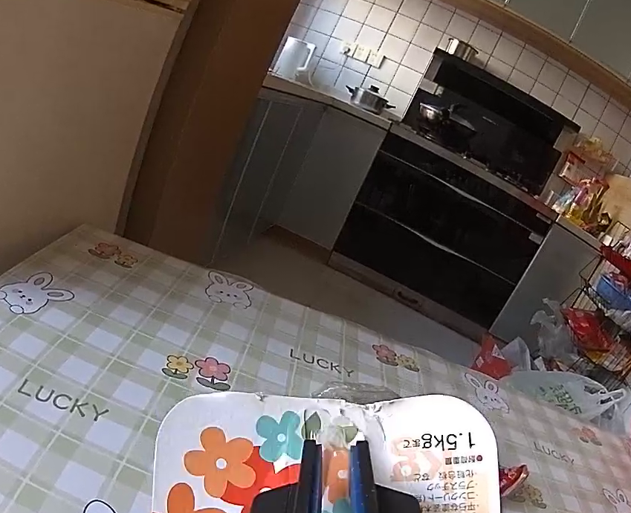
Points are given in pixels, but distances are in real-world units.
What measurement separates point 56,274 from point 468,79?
2.39 metres

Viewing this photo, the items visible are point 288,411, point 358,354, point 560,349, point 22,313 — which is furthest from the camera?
point 560,349

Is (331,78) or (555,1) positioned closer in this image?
(555,1)

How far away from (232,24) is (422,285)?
5.748 ft

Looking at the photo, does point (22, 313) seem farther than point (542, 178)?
No

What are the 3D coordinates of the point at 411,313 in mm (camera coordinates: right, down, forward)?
(476, 277, 2226)

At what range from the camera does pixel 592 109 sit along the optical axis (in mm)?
2288

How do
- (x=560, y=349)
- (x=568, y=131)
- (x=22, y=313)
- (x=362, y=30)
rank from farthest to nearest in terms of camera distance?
(x=362, y=30), (x=568, y=131), (x=560, y=349), (x=22, y=313)

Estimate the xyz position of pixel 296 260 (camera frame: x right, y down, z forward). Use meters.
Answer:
(-0.093, 0.019, 2.220)

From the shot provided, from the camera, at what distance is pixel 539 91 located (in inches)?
92.74

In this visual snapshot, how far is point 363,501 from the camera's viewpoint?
0.09m

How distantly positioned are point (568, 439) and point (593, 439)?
104 millimetres

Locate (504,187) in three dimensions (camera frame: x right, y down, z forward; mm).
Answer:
(885, -351, 2035)

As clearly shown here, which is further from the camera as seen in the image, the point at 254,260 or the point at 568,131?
the point at 568,131

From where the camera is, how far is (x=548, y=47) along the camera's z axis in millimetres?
2143

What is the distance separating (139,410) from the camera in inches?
15.73

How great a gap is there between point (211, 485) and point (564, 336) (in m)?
1.86

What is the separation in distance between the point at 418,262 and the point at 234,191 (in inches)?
43.28

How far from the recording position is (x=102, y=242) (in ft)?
2.19

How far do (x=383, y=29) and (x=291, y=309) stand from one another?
7.720 feet

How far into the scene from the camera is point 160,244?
0.97 m

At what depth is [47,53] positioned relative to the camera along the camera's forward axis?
0.48 metres

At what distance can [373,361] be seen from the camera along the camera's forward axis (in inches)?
26.13
